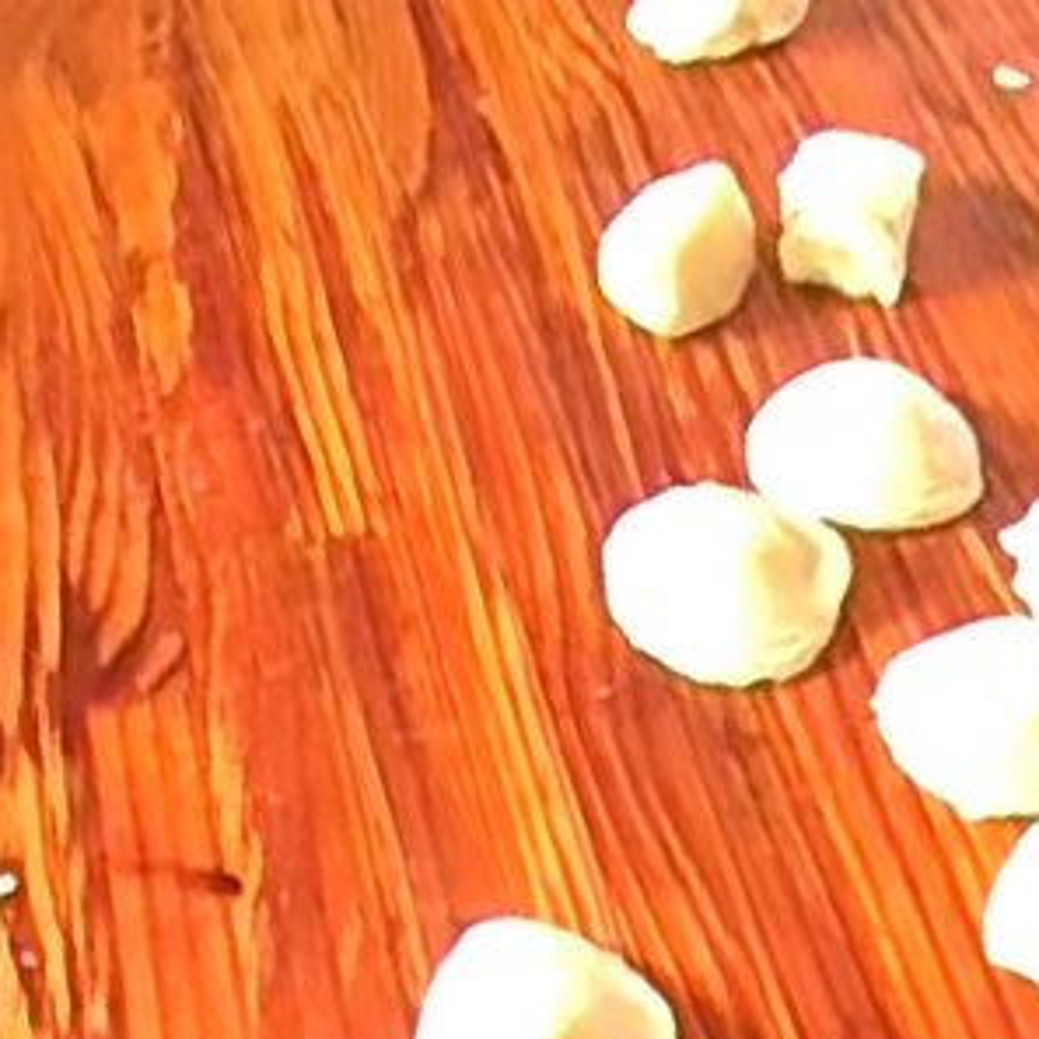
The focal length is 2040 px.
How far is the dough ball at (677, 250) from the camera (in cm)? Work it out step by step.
Opposite edges: (681, 169), (681, 341)
True span ≈ 7.3 cm
Apparent span = 341 − 169 = 172 px
Depth = focal length × true span / apparent span = 2040 × 7.3 / 172 = 86.6 cm
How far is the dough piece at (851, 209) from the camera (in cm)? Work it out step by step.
Opposite edges: (850, 130), (850, 301)
True span ≈ 7.6 cm
Apparent span = 301 − 130 = 171 px
Depth = focal length × true span / apparent span = 2040 × 7.6 / 171 = 90.7 cm
